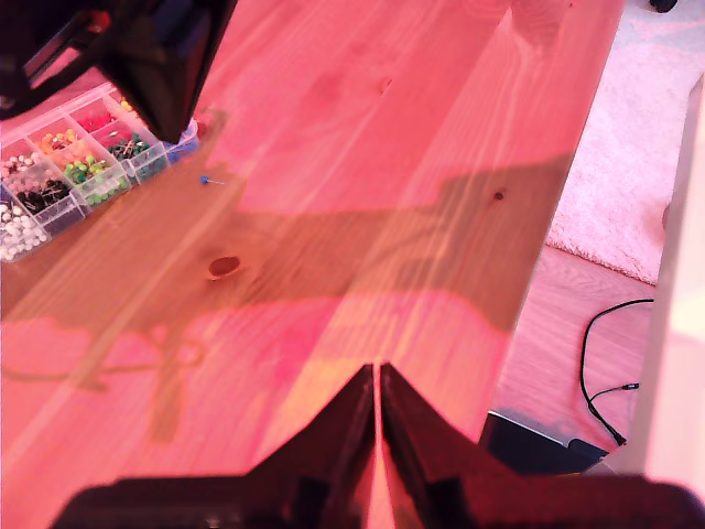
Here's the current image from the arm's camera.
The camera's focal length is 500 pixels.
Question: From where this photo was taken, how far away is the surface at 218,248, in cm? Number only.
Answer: 26.7

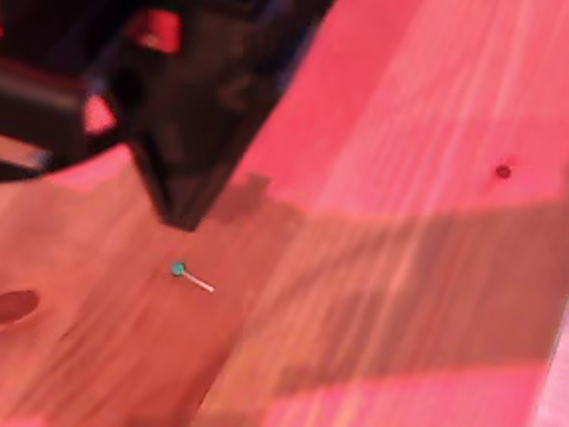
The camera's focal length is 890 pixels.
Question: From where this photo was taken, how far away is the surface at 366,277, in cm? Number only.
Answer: 27.4

